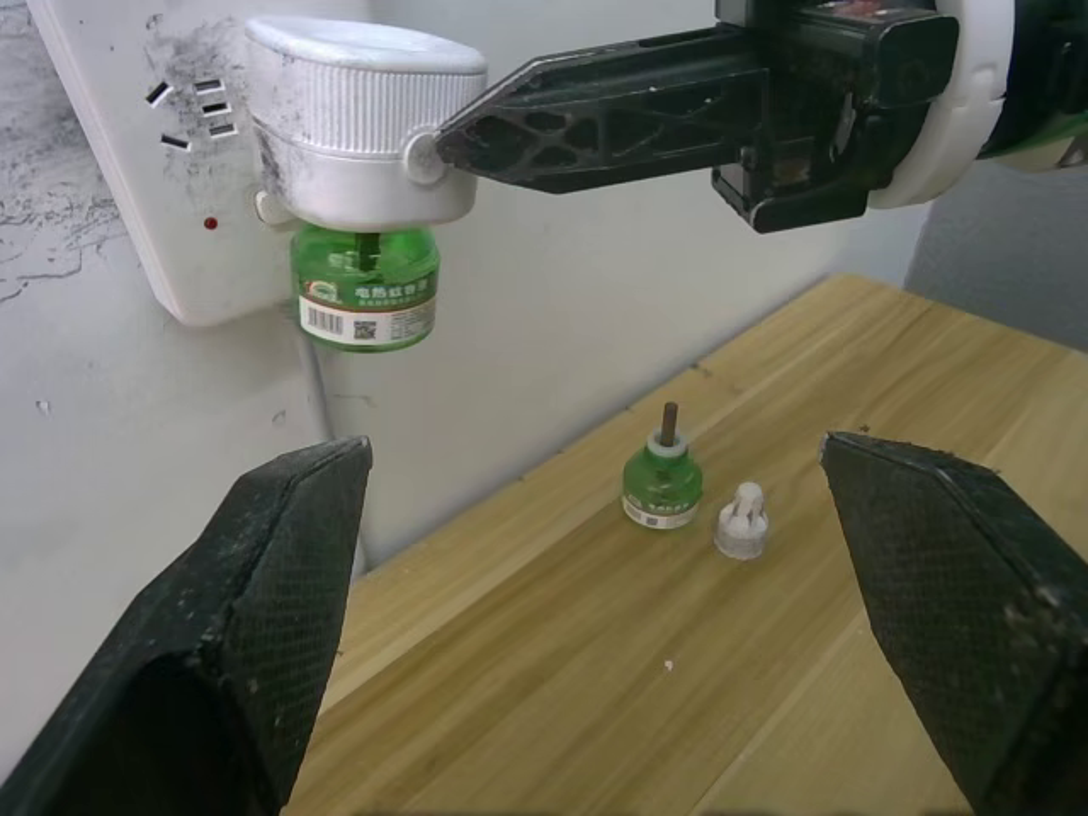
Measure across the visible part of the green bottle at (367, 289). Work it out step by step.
True size ≈ 4.0 cm
Endpoints: (295, 287), (436, 291)
Apparent size = sqrt((436 - 295)^2 + (291 - 287)^2) = 141 px
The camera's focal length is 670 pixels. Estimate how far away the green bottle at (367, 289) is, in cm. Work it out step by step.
Distance from the camera = focal length * true size / apparent size = 670 * 4.0 / 141 = 19.0 cm
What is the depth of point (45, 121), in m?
0.190
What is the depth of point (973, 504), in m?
0.072
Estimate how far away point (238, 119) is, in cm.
19.2
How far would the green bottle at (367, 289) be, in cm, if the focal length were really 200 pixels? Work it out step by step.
Distance from the camera = focal length * true size / apparent size = 200 * 4.0 / 141 = 5.7 cm
